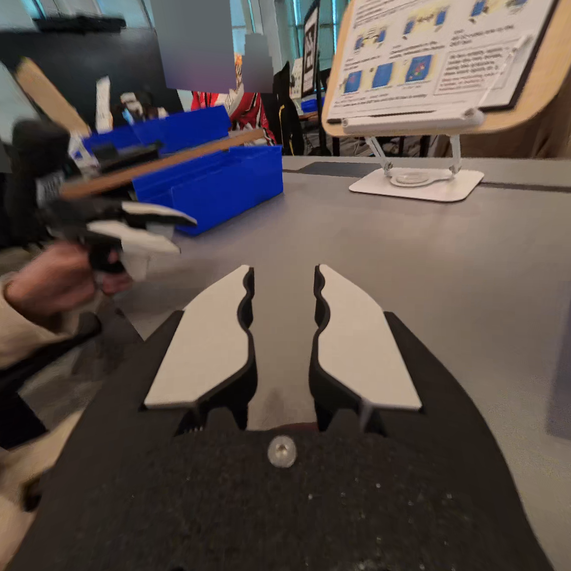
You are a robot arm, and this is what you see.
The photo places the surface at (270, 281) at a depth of 12.9 in.
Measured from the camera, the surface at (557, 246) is 11.2 in away.
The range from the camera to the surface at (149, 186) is 22.2 in.
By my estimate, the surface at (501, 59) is 12.0 in from the camera.
